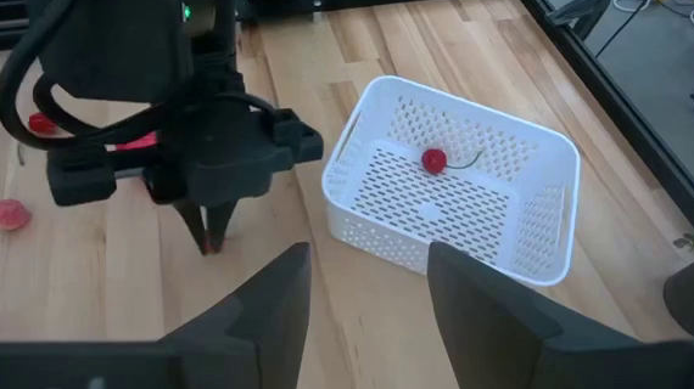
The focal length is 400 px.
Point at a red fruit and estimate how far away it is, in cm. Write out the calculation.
Location: (9, 215)
Edge pixels: (9, 199), (9, 230)
Span in the image = 230 - 199 = 31 px
Physical span ≈ 2.7 cm
Depth = focal length × physical span / span in the image = 400 × 2.7 / 31 = 34.8 cm
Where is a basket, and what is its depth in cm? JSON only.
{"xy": [493, 208], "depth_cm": 39.4}
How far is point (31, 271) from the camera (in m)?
0.338
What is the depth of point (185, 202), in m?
0.278
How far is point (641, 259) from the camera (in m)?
0.382
